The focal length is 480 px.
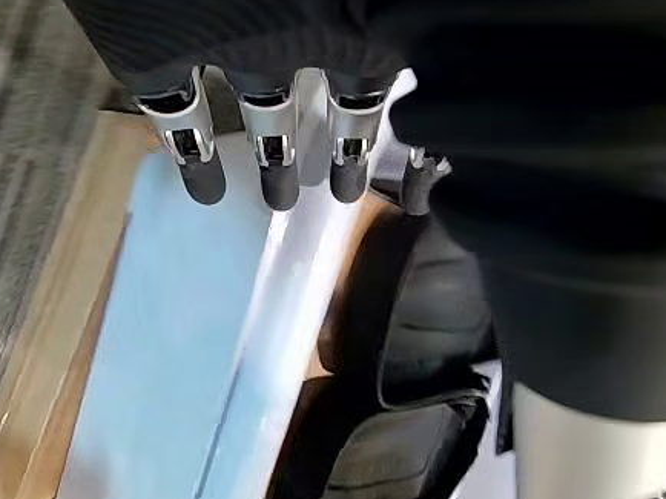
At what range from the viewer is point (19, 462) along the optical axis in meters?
0.43

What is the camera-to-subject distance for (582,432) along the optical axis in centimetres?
6.3

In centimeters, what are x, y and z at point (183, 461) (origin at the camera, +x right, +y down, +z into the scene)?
(-7.4, 10.4, 22.3)

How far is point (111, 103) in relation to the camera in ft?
1.89

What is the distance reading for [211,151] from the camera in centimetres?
15.0

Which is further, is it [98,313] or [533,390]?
[98,313]

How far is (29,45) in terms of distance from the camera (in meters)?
0.52

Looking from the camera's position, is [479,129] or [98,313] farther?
[98,313]

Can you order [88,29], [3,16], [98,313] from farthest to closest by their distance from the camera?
1. [3,16]
2. [98,313]
3. [88,29]

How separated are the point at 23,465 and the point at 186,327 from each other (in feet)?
1.02

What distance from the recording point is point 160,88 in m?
0.11

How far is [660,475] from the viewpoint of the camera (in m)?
0.06

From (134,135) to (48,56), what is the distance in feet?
0.54

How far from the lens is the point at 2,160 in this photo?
521mm

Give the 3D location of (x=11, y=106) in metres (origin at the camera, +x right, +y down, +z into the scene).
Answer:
(-0.345, -0.152, 0.519)

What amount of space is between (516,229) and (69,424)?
1.605ft

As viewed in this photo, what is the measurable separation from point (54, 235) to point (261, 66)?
57.1cm

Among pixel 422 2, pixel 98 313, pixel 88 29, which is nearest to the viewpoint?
pixel 422 2

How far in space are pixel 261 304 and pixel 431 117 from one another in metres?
0.14

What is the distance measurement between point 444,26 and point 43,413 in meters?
0.50

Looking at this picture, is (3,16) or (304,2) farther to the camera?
(3,16)

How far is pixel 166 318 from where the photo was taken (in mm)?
297

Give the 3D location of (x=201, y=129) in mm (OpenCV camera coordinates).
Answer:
(-38, -34, 140)
